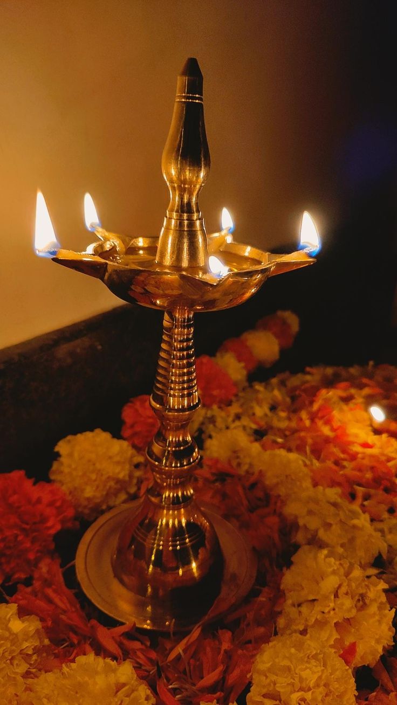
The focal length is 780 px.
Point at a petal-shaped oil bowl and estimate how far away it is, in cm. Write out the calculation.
Position in the image: (178, 284)
Edges: (54, 258), (312, 263)
Size in pixels = √((312 - 54)² + (263 - 258)²) = 258 px
True size ≈ 13.5 cm
Distance from the camera = focal length · true size / size in pixels = 780 · 13.5 / 258 = 40.8 cm
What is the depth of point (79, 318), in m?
0.67
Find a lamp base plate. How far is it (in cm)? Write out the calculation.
Position in the image: (137, 605)
Edges: (77, 569), (254, 576)
Size in pixels = √((254 - 77)² + (576 - 569)²) = 177 px
True size ≈ 11.8 cm
Distance from the camera = focal length · true size / size in pixels = 780 · 11.8 / 177 = 52.0 cm
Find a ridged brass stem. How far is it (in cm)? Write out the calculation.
Position in the image: (171, 507)
Edges: (171, 619), (179, 308)
Size in pixels = √((179 - 171)² + (619 - 308)²) = 311 px
True size ≈ 19.8 cm
Distance from the camera = focal length · true size / size in pixels = 780 · 19.8 / 311 = 49.7 cm
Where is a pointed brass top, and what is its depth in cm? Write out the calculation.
Position in the image: (185, 176)
Edges: (183, 269), (192, 57)
Size in pixels = √((192 - 183)² + (269 - 57)²) = 212 px
True size ≈ 11.7 cm
Distance from the camera = focal length · true size / size in pixels = 780 · 11.7 / 212 = 43.0 cm
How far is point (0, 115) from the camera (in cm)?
53.7
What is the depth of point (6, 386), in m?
0.58
